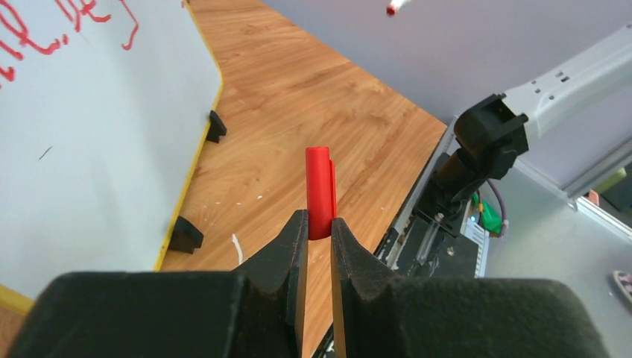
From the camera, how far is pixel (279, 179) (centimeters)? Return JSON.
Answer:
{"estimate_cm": 38.7}
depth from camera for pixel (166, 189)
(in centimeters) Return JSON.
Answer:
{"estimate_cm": 26.4}
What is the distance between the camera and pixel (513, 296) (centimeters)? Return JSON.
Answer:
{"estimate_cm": 3.4}
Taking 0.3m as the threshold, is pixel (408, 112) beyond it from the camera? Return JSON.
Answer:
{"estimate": true}
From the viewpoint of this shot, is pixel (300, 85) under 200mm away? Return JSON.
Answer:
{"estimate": false}
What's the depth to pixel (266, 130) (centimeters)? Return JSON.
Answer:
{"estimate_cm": 44.2}
